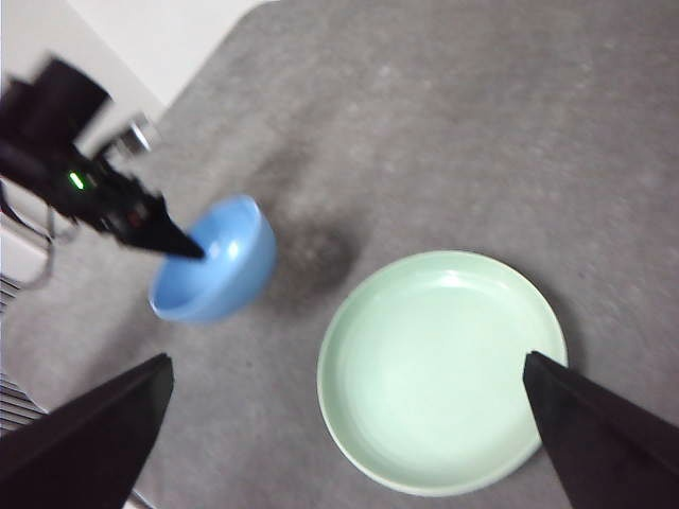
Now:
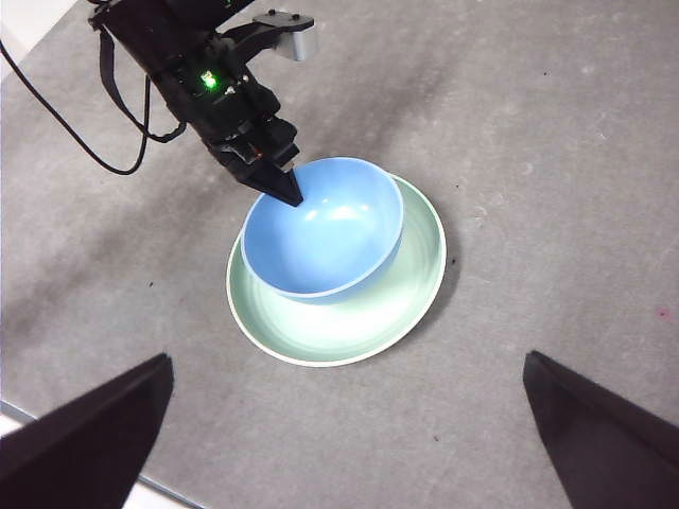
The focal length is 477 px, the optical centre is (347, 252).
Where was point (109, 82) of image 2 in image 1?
moved
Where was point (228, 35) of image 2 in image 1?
moved
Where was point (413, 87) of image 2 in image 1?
[524, 150]
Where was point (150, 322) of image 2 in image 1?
[245, 407]
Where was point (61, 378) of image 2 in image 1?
[164, 456]
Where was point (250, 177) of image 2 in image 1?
moved
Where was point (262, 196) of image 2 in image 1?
moved
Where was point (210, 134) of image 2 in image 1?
moved
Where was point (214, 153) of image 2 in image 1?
moved
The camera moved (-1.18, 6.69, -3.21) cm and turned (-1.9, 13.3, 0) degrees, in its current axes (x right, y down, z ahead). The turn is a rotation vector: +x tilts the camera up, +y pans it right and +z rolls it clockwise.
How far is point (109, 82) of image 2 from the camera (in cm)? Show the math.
Match in image 1: it moved, so can't triangulate
Depth ≈ 36.5 cm
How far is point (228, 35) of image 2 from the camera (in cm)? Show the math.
Match in image 1: it moved, so can't triangulate
Depth ≈ 34.4 cm
